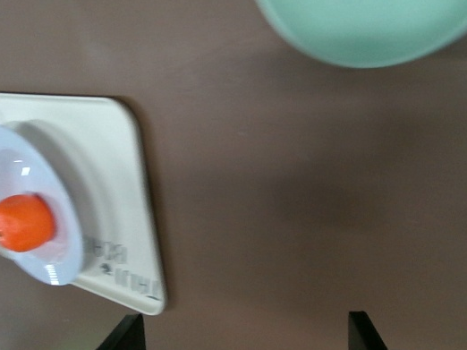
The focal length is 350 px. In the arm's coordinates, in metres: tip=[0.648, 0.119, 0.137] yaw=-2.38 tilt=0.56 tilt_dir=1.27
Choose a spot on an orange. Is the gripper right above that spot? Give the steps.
Orange: at (21, 220)
Where the gripper would land: (339, 208)
Gap right in the picture ≈ -0.389 m
Gap up in the picture ≈ -0.073 m
Picture right, in the arm's axes = (cos(yaw), sin(yaw)) = (cos(-2.38), sin(-2.38)) = (-0.724, -0.690)
Picture up, in the arm's axes = (-sin(yaw), cos(yaw)) = (0.690, -0.724)
Move = gap right × picture right + gap up × picture up = -0.389 × (-0.724, -0.690) + (-0.073) × (0.690, -0.724) = (0.231, 0.321) m
Goal = tip + move = (0.648, 0.119) + (0.231, 0.321) = (0.879, 0.440) m
Distance to move = √(0.231² + 0.321²) = 0.395 m
Lined up (within 0.02 m)? 0.395 ≥ 0.02, so no
